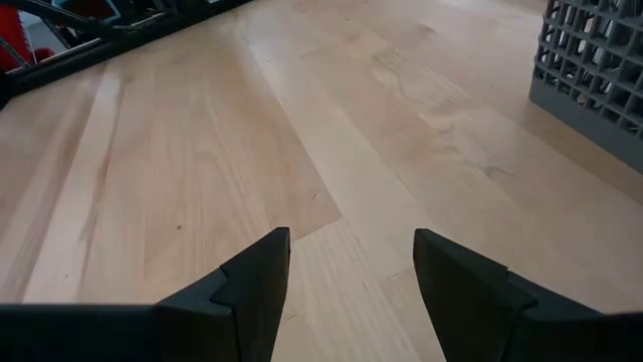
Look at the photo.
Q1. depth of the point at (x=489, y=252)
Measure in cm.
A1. That's 17.0 centimetres.

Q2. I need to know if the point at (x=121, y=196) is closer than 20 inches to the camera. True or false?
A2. True

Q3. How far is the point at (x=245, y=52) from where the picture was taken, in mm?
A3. Maybe 438 millimetres.

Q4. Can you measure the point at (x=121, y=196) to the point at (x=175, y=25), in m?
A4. Looks like 0.433 metres.

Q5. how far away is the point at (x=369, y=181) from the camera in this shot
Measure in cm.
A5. 22.5 centimetres, roughly.

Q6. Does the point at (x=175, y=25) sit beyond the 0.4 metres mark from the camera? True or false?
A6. True

